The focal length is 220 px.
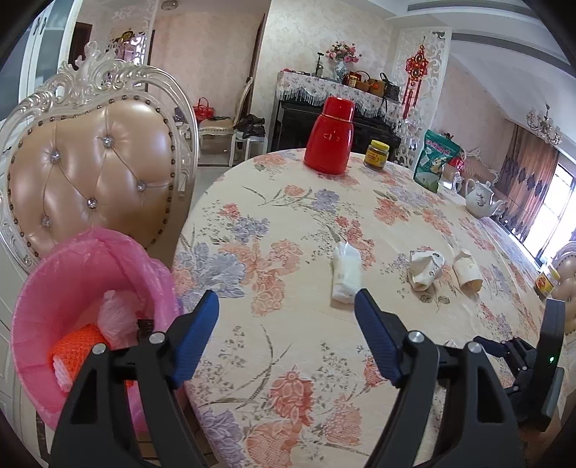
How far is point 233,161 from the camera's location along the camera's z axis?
99.69 inches

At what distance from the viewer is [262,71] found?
205.0 centimetres

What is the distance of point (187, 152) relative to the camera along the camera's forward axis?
17.74 inches

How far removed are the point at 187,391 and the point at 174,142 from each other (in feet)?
1.555

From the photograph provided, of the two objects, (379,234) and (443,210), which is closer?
(379,234)

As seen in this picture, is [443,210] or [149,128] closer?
[149,128]

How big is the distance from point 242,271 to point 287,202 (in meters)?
0.219

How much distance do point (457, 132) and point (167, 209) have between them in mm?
4779

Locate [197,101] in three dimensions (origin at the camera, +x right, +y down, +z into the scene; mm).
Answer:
(-1549, -2343, 3094)

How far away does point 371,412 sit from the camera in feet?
0.527

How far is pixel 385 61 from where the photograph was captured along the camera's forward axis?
209.2 cm

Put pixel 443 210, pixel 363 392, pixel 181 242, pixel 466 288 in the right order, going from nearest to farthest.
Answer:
pixel 363 392, pixel 181 242, pixel 466 288, pixel 443 210

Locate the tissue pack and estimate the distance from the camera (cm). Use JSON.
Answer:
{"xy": [346, 275], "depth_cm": 28.2}

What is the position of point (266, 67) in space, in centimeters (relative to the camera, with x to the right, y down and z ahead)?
(-23.5, -197.2, 202.9)

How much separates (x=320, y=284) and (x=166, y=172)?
1.342 ft

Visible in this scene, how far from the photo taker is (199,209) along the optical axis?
1.265 feet

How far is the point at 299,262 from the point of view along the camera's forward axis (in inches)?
12.84

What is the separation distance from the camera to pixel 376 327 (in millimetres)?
86

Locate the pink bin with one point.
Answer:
(47,288)
